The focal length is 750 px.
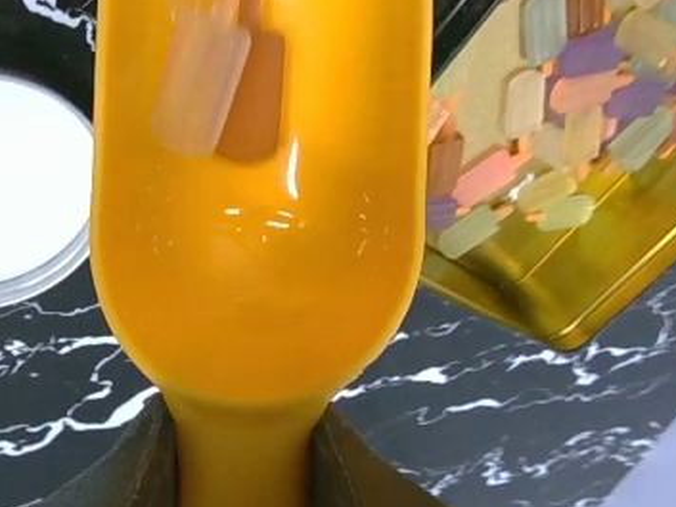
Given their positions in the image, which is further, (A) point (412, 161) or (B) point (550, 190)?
(B) point (550, 190)

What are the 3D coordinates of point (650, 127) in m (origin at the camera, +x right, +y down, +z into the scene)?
(0.133, -0.054, 0.344)

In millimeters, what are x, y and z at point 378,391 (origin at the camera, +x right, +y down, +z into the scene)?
(22, 77, 420)

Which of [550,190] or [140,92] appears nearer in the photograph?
[140,92]

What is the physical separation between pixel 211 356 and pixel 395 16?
0.06 m

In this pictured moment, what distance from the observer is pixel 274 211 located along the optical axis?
11.9 cm

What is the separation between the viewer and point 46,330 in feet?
0.91

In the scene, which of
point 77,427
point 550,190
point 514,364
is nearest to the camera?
point 77,427

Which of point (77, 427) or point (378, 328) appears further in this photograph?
point (77, 427)

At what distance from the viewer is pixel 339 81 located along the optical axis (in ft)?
0.39

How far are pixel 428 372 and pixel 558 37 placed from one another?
206 millimetres

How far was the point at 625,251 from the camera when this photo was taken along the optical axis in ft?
1.16

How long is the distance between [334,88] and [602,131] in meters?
0.24

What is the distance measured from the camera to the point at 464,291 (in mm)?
328

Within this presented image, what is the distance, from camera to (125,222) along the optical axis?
0.383ft

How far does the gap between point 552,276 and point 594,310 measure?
0.03 metres

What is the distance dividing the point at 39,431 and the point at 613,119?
10.96 inches

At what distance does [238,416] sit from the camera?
0.12 m

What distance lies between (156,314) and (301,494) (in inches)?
1.52

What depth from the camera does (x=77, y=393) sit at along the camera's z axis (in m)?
0.31

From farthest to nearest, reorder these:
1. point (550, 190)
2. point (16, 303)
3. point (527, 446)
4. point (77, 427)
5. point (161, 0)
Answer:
point (527, 446)
point (550, 190)
point (77, 427)
point (16, 303)
point (161, 0)

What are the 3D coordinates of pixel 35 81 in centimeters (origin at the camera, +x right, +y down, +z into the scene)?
(-8.9, -5.1, 21.5)

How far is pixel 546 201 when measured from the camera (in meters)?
0.35
